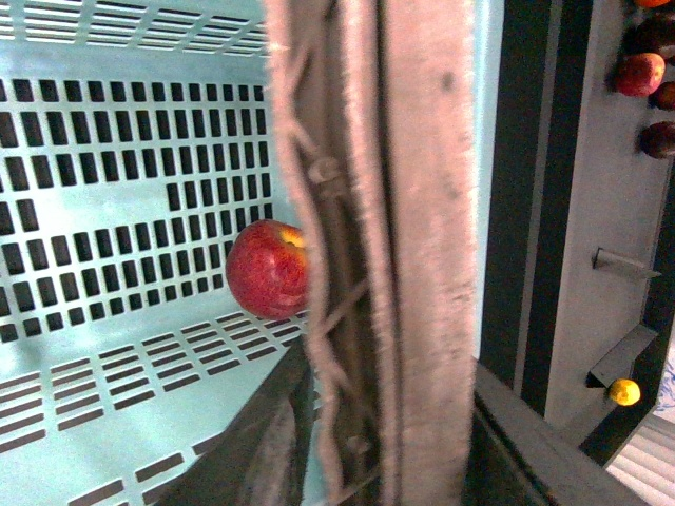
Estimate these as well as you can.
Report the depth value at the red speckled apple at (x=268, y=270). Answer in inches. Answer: 13 in
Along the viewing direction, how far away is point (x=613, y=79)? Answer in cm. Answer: 81 cm
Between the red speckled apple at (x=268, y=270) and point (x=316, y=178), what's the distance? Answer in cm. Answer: 26 cm
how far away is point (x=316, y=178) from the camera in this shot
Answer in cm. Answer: 7 cm
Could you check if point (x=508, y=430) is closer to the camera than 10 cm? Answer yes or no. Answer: Yes
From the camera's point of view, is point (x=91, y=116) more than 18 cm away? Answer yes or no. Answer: Yes
